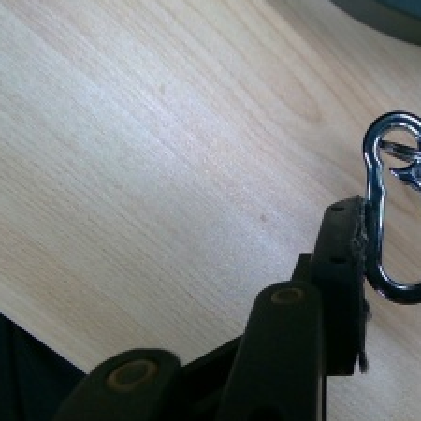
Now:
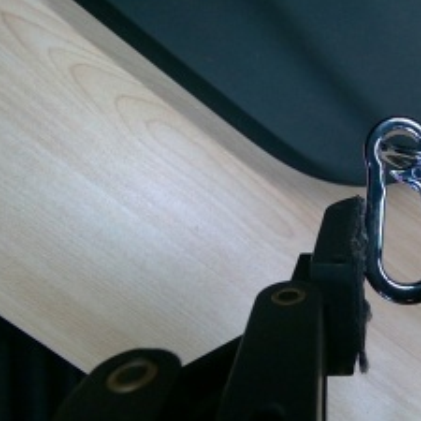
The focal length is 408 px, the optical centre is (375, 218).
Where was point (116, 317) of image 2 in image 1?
[30, 218]
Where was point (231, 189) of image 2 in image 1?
[223, 28]
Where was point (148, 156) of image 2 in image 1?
out of view
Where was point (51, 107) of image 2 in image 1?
out of view
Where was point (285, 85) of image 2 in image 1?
out of view
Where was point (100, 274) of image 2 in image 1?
[1, 146]
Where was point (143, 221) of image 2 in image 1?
[73, 66]
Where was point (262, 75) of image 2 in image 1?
out of view
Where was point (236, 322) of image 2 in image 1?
[219, 248]
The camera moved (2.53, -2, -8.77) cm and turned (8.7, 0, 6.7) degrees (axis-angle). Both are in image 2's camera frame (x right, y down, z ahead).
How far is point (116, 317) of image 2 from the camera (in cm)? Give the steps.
Match in image 1: (30, 218)
Lens distortion: small
Corrected for the turn = (30, 218) rotated by (-8.7, 0, -6.7) degrees = (29, 322)
Disparity in x = 29 − 116 = -87 px
Pixels from centre = 29 − 375 = -346 px
Depth = (focal length × move right − pixels from centre × move ahead) ÷ disparity = (408 × 2.53 − (-346) × (-8.77)) ÷ (-87) = (1032.24 − 3034.42) ÷ (-87) = -2002.18 ÷ (-87) = 23.0 cm
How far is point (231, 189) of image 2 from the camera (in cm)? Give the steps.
Match in image 1: (223, 28)
Lens distortion: small
Corrected for the turn = (223, 28) rotated by (-8.7, 0, -6.7) degrees = (214, 116)
Disparity in y = 116 − 189 = -73 px
Pixels from centre = 116 − 218 = -102 px
Depth = (focal length × move down − pixels from centre × move ahead) ÷ disparity = (408 × (-2) − (-102) × (-8.77)) ÷ (-73) = (-816 − 894.54) ÷ (-73) = -1710.54 ÷ (-73) = 23.4 cm
